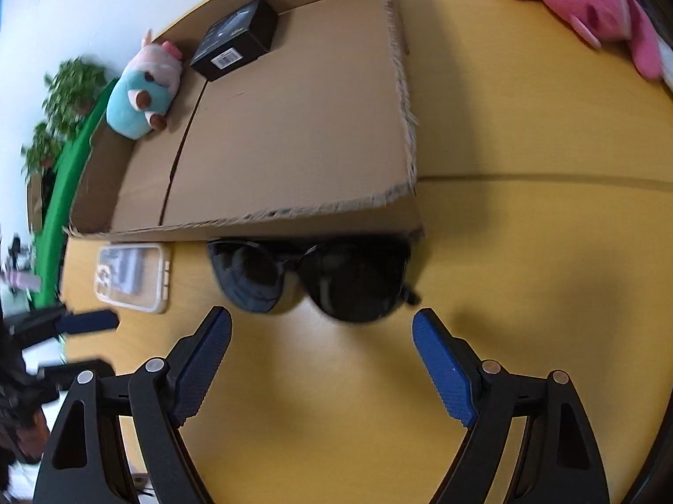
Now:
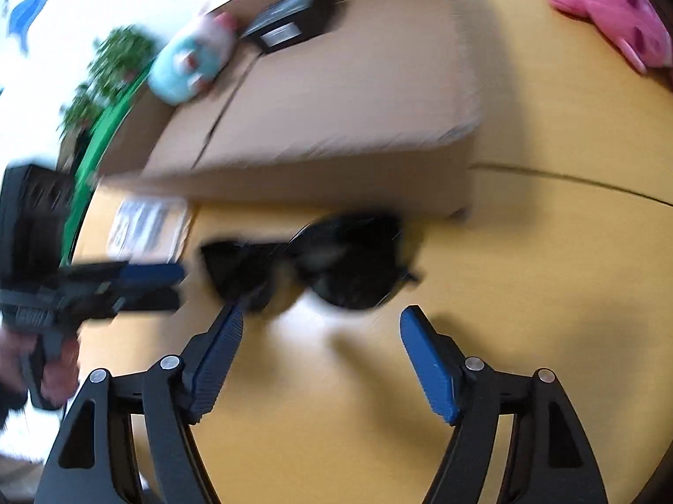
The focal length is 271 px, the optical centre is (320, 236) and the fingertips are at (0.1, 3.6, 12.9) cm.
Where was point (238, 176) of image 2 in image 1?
[207, 233]
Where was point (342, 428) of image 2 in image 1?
[355, 417]
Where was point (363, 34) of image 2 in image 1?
[307, 52]
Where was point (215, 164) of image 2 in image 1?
[182, 225]
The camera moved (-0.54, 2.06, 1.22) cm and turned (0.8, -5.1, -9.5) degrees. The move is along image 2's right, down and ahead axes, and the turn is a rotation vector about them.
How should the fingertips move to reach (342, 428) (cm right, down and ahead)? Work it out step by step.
Same point in image 1: (355, 417)
Lens distortion: too large to triangulate
Depth ~ 11.9 cm
Right of the camera ~ 1.2 cm
Down from the camera ~ 10.4 cm
From the fingertips = (right, down, depth) - fingertips = (1.2, 10.4, 11.9) - (0.1, 3.6, 12.9) = (1.1, 6.8, -1.0) cm
Would the fingertips close on that exact spot? no
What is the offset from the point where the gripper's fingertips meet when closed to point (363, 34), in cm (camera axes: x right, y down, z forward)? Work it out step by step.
Same point in image 1: (307, 52)
Lens distortion: too large to triangulate
Depth ~ 21.3 cm
Right of the camera ~ 4.3 cm
Down from the camera ~ -20.3 cm
From the fingertips = (right, down, depth) - fingertips = (4.3, -20.3, 21.3) - (0.1, 3.6, 12.9) = (4.2, -23.9, 8.4) cm
Would the fingertips close on that exact spot? no
